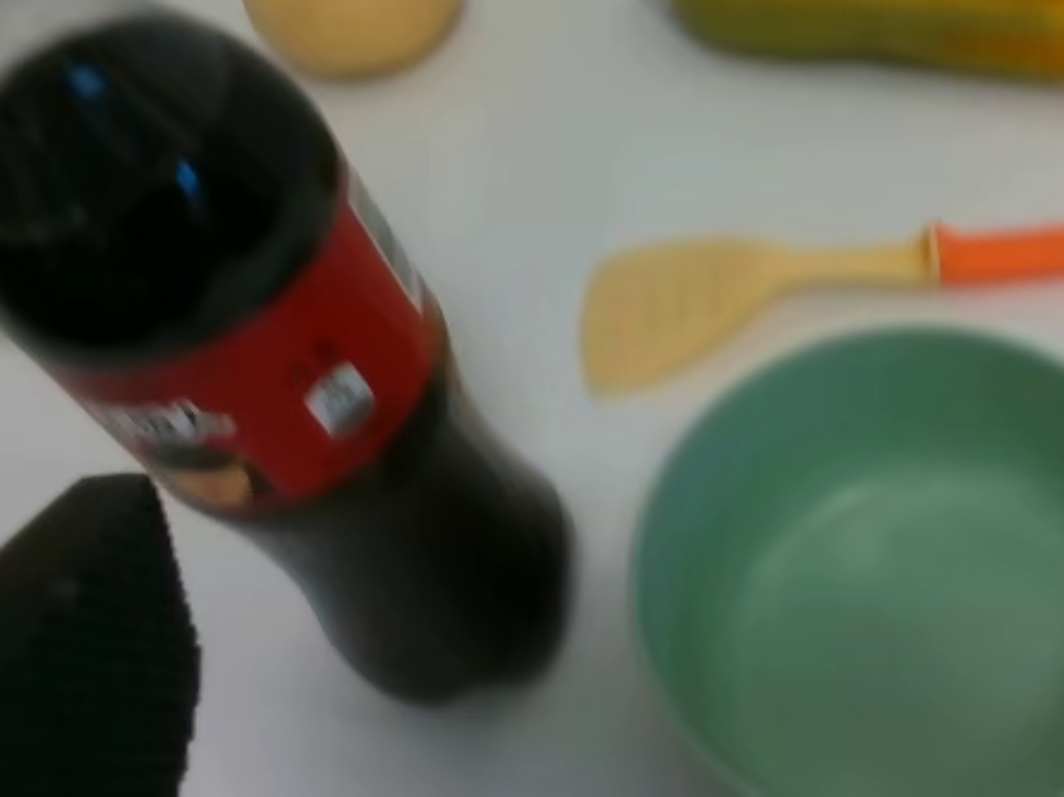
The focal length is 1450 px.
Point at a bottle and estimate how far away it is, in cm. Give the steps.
Pixel: (166, 228)
Opposite edges: (61, 382), (320, 117)
Span in the image = sqrt((320 - 61)^2 + (382 - 117)^2) = 371 px
Physical span: about 5.7 cm
Distance from the camera = focal length * physical span / span in the image = 1450 * 5.7 / 371 = 22.3 cm
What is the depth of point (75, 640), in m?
0.091
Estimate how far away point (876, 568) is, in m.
0.336
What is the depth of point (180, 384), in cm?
22.3
